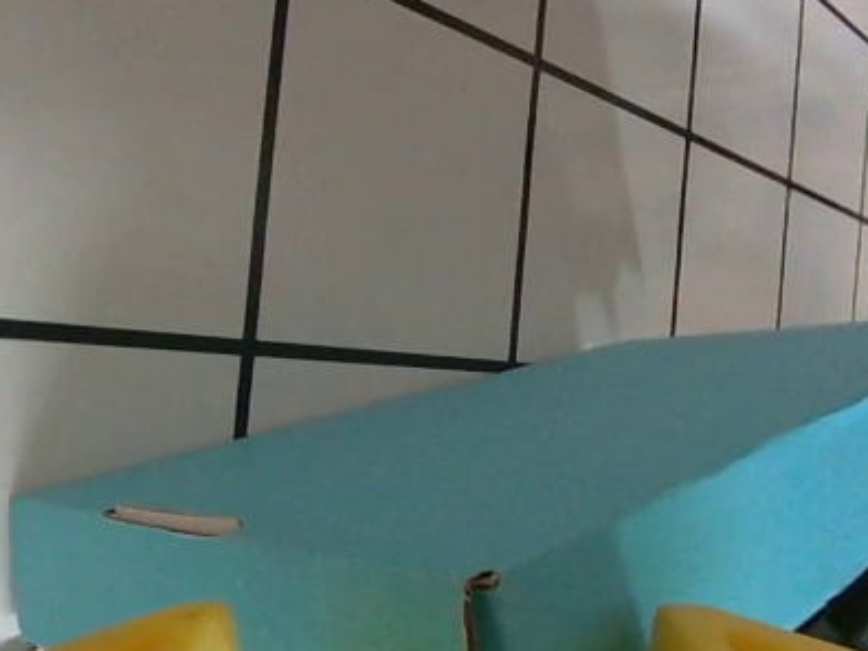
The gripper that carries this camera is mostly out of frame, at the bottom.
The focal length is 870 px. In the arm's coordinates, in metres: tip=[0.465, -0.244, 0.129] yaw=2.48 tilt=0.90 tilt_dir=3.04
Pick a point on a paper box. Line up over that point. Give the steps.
Paper box: pixel (442, 564)
Where the gripper would land: (439, 642)
Error right in the image ≈ -0.004 m
Error up in the image ≈ 0.011 m
Image right, in the arm's axes = (cos(yaw), sin(yaw)) = (cos(2.48), sin(2.48)) = (-0.789, 0.614)
Image up, in the arm's axes = (-sin(yaw), cos(yaw)) = (-0.614, -0.789)
Move = error right × image right + error up × image up = -0.004 × (-0.789, 0.614) + 0.011 × (-0.614, -0.789) = (-0.004, -0.011) m
New position = tip + move = (0.465, -0.244) + (-0.004, -0.011) = (0.461, -0.255) m
Distance to move = √((-0.004)² + (-0.011)²) = 0.012 m
Lined up already (within 0.02 m)? 0.012 < 0.02, so yes
